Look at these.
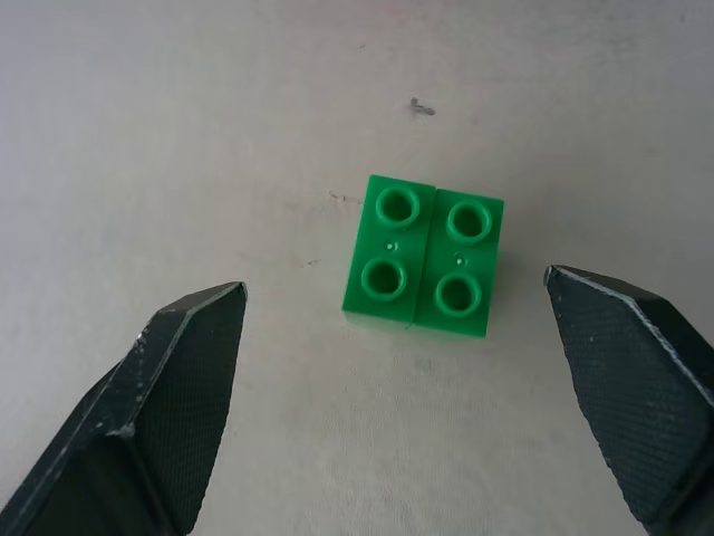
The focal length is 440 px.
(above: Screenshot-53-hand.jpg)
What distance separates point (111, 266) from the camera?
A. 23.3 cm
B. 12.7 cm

B. 12.7 cm

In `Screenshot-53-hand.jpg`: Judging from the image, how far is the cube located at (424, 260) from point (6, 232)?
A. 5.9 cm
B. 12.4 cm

B. 12.4 cm

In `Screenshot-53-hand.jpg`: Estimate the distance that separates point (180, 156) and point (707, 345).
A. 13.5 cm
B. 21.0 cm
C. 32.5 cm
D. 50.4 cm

A. 13.5 cm

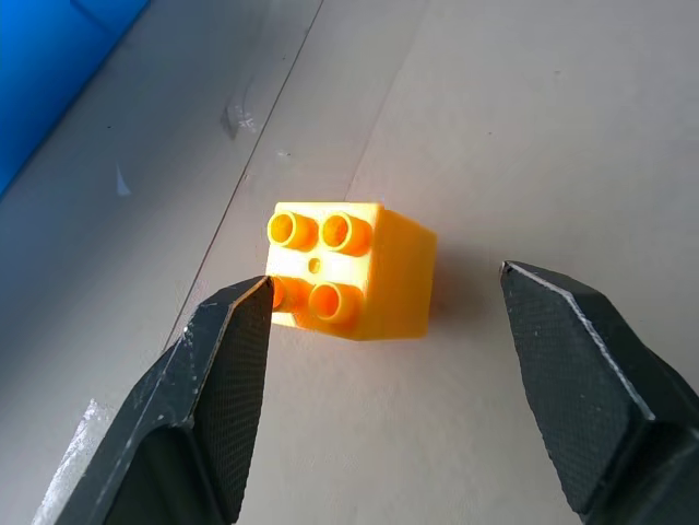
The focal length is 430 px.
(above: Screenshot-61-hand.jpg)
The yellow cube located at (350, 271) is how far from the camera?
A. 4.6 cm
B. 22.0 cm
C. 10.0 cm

C. 10.0 cm

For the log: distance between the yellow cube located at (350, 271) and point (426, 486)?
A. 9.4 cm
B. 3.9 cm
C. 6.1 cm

C. 6.1 cm

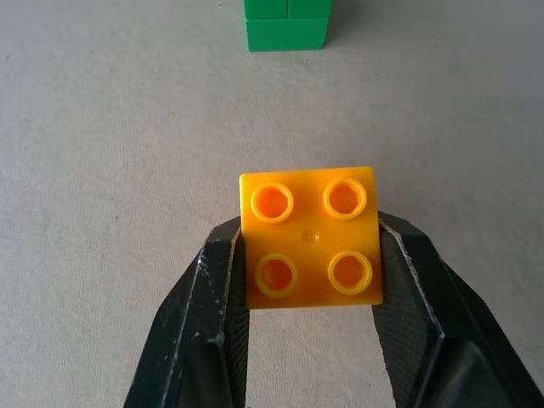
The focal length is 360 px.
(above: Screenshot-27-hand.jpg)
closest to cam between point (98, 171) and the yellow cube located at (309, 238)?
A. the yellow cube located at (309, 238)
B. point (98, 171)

A. the yellow cube located at (309, 238)

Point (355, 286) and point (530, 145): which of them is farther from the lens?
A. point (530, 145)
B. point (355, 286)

A. point (530, 145)

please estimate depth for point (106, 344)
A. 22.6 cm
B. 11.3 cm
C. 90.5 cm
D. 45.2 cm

B. 11.3 cm

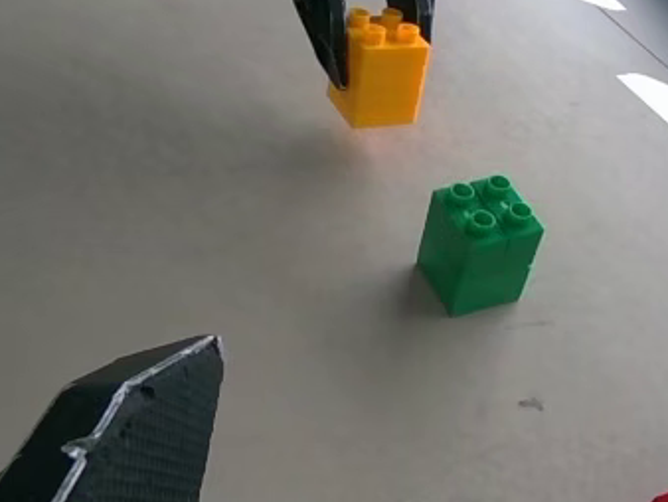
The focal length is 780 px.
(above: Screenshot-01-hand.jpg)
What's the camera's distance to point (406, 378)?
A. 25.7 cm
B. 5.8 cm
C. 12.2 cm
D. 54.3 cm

A. 25.7 cm

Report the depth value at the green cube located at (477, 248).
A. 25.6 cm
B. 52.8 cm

A. 25.6 cm

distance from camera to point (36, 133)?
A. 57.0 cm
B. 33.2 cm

B. 33.2 cm

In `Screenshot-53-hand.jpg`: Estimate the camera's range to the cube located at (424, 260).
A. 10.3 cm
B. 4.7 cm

A. 10.3 cm

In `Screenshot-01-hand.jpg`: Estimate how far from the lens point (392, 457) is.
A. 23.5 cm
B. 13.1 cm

A. 23.5 cm

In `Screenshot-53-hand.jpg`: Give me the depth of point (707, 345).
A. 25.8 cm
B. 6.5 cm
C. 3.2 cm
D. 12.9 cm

B. 6.5 cm

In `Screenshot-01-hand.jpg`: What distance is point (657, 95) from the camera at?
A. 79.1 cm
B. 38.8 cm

B. 38.8 cm

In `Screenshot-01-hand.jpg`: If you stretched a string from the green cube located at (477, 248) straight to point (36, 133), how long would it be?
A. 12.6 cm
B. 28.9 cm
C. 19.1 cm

C. 19.1 cm

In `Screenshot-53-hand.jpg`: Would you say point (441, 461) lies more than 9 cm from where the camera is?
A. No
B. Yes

B. Yes

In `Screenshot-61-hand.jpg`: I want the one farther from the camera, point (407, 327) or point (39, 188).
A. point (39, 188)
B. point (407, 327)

A. point (39, 188)

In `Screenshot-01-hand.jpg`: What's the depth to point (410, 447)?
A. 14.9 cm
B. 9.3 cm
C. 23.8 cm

C. 23.8 cm

